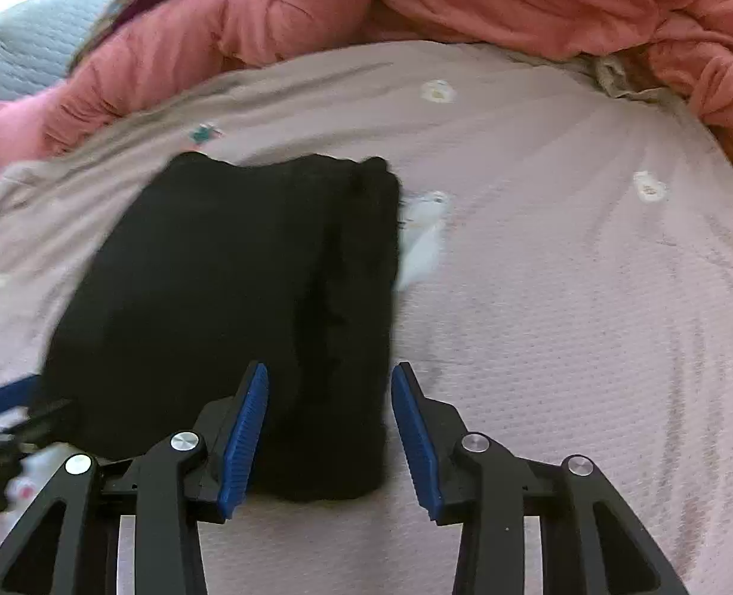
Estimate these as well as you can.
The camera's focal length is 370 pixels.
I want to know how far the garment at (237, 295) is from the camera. 15.5 centimetres
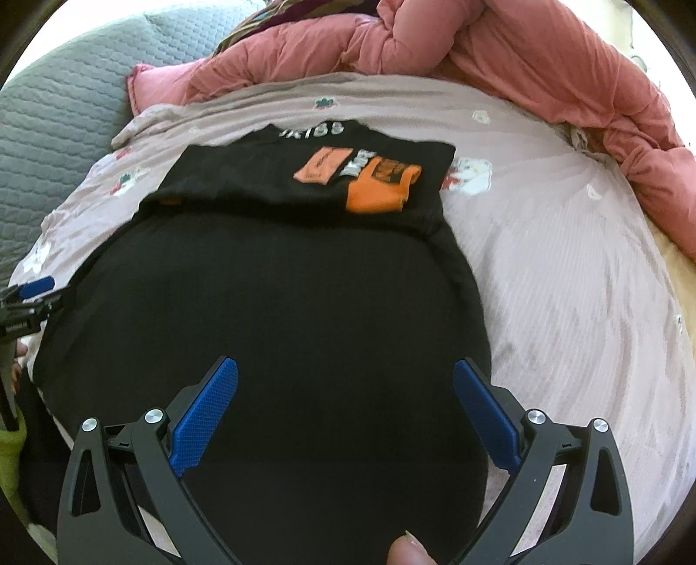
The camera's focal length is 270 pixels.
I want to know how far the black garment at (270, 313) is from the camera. 16.2 centimetres
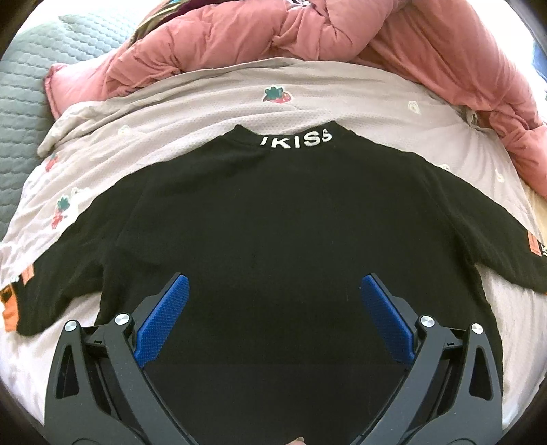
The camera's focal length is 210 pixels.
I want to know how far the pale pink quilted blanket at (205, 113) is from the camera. 29.6 centimetres
